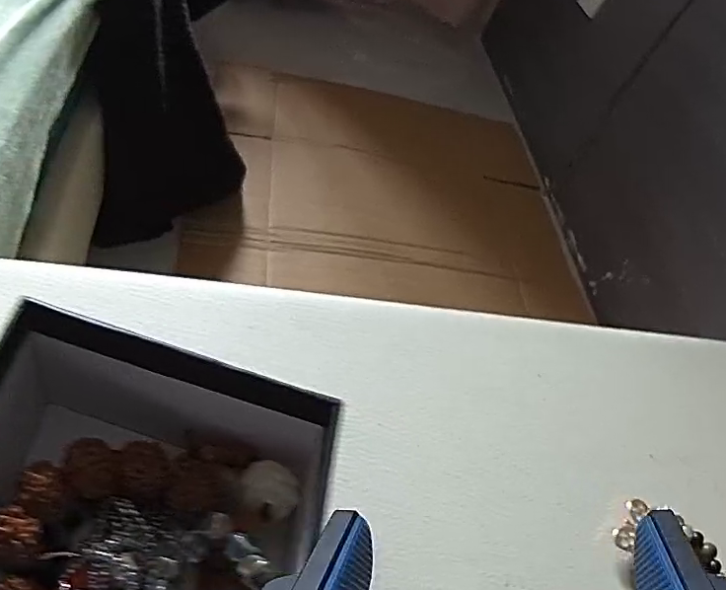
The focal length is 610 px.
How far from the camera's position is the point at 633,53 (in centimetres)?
98.1

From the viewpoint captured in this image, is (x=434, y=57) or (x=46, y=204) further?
(x=434, y=57)

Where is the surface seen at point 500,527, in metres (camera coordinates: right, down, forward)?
(0.052, 0.092, 0.223)

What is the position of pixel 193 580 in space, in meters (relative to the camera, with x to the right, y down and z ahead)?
(-0.054, 0.082, 0.163)

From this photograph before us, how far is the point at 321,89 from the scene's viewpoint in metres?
1.210

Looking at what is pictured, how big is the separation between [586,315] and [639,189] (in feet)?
0.784

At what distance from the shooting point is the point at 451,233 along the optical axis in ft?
3.404

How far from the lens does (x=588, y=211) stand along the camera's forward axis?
1064 mm

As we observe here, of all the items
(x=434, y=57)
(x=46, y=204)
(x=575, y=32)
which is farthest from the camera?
(x=434, y=57)

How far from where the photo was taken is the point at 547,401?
0.271 meters

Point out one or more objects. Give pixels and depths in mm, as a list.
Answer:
- open black box (180,361): 171 mm
- white table (495,430): 253 mm

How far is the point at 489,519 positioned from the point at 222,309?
13.9cm

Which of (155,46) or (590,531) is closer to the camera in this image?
(590,531)

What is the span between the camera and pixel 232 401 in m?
0.175

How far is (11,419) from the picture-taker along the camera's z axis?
0.160m

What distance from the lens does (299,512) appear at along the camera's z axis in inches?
7.21

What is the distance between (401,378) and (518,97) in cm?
126.6

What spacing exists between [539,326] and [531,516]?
106mm
